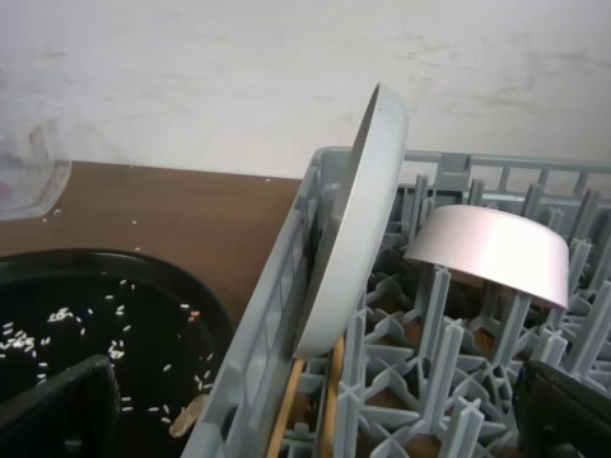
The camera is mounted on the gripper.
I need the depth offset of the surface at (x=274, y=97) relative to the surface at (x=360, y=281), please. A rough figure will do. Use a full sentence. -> In this image, the surface at (x=274, y=97) is behind the surface at (x=360, y=281) by roughly 15 inches.
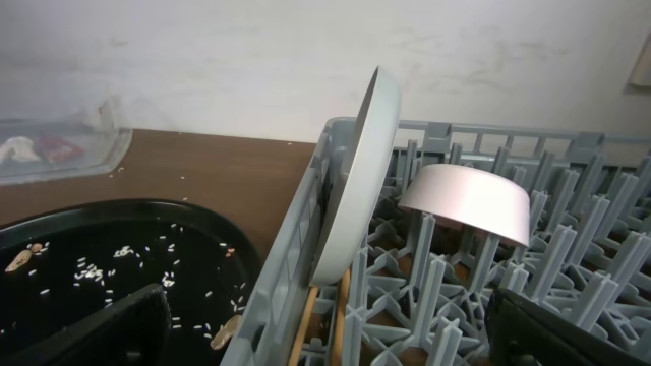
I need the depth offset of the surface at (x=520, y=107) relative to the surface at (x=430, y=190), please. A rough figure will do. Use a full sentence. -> In this image, the surface at (x=520, y=107) is behind the surface at (x=430, y=190) by roughly 10 inches.
